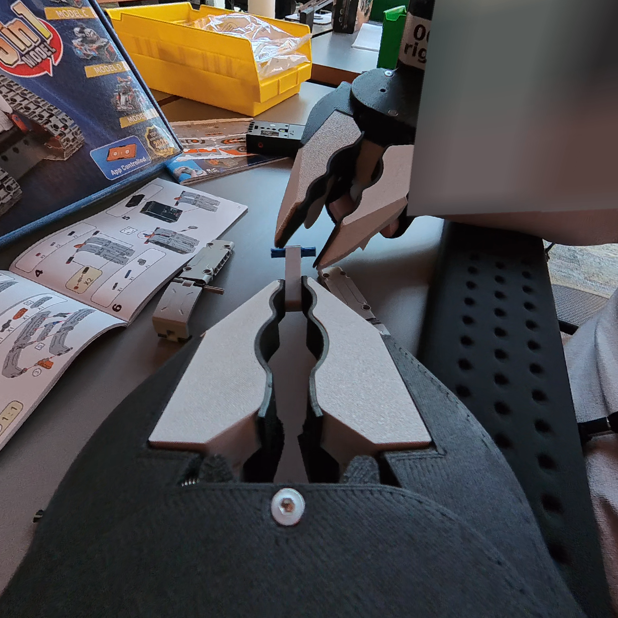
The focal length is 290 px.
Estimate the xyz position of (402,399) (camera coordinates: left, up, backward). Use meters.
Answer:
(-0.024, -0.023, -0.075)

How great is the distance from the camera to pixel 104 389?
18.1cm

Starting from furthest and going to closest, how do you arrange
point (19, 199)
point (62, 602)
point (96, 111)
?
point (96, 111) > point (19, 199) > point (62, 602)

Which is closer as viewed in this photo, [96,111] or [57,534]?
[57,534]

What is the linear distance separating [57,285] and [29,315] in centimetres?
4.2

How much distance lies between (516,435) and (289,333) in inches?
6.19

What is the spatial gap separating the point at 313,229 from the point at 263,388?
263 millimetres

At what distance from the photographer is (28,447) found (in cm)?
15.6

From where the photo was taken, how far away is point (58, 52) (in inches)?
9.19

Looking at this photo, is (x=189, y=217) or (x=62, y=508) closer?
(x=62, y=508)

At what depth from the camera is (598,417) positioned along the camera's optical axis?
19.5 cm

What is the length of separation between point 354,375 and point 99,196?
312 mm

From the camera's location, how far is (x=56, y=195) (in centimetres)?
23.3

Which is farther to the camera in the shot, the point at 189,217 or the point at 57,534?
the point at 189,217

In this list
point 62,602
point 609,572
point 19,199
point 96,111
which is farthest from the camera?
point 96,111

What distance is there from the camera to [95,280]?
22.5cm

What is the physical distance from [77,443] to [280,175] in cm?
34.9

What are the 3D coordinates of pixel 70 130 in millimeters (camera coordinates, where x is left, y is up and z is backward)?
(208, 155, -239)

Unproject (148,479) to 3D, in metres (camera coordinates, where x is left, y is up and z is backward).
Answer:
(0.032, -0.035, -0.057)

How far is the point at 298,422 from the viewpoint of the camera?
0.18 metres

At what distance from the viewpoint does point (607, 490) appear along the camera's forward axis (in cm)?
17.2

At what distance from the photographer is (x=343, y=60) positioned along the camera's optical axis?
0.75 m
